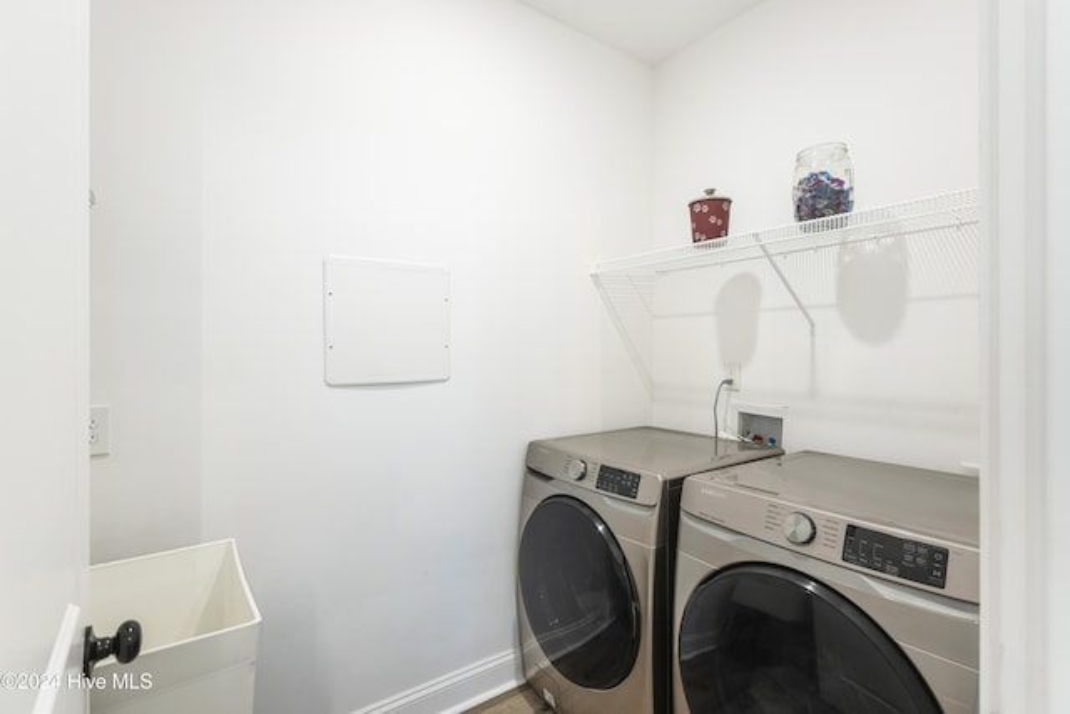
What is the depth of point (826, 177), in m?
1.428
